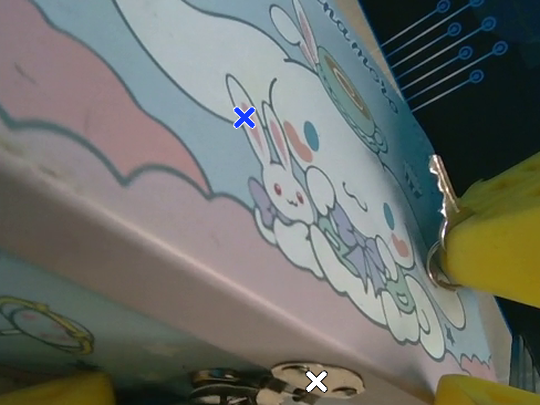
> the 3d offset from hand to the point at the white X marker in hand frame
Right by 0.8 centimeters; up by 1.2 centimeters; back by 0.7 centimeters
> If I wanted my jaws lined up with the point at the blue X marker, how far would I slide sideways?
Left by 0.5 centimeters
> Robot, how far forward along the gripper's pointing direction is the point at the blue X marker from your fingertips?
0.6 centimeters
